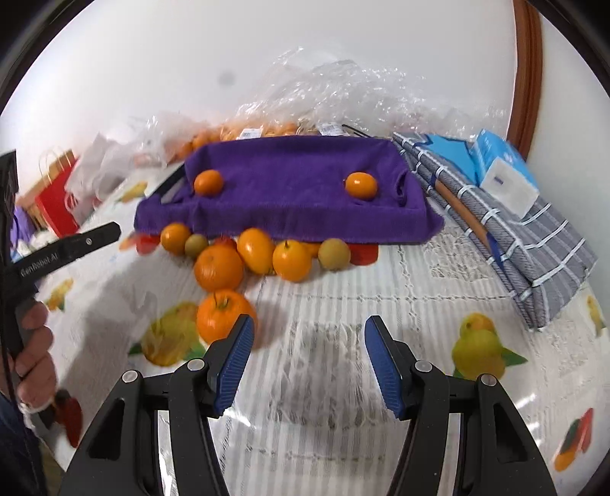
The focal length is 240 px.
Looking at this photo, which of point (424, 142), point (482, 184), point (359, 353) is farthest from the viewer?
point (424, 142)

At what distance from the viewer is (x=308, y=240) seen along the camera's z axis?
222 millimetres

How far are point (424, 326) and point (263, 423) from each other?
0.13 m

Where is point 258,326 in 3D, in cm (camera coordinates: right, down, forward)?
(-3.8, 4.9, 16.7)

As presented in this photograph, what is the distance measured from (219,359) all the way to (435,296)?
0.560 feet

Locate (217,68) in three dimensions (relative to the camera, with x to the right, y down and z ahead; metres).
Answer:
(-0.212, -0.444, 0.378)

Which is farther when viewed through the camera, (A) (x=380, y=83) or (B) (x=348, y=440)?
(A) (x=380, y=83)

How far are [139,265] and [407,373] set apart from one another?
27.3 centimetres

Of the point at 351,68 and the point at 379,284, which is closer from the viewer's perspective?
the point at 379,284

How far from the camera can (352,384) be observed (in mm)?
133

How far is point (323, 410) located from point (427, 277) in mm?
140

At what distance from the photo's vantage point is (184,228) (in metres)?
0.22

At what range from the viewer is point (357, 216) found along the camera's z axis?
20.4cm

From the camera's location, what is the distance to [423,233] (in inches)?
8.19

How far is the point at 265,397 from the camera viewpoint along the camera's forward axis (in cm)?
12.9

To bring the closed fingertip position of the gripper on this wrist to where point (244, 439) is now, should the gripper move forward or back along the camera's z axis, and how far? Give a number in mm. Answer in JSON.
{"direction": "back", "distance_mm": 20}

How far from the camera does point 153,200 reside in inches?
9.70

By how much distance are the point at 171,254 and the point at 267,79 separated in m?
0.43

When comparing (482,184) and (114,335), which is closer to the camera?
(114,335)

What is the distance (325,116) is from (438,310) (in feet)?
1.30

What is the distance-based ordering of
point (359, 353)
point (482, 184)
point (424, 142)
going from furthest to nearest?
point (424, 142) > point (482, 184) > point (359, 353)

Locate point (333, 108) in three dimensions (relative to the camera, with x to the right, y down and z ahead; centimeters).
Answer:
(4.7, -30.0, 39.5)

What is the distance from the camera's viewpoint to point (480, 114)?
0.37 m

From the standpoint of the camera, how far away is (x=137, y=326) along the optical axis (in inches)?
6.41

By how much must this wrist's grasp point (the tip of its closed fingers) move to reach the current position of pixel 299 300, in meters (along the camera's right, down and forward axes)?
(-0.009, -0.004, 0.053)

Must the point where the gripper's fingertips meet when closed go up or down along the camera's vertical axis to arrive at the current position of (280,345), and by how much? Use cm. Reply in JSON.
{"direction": "down", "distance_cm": 2.3}

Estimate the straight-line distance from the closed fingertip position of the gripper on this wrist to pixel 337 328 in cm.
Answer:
4.2
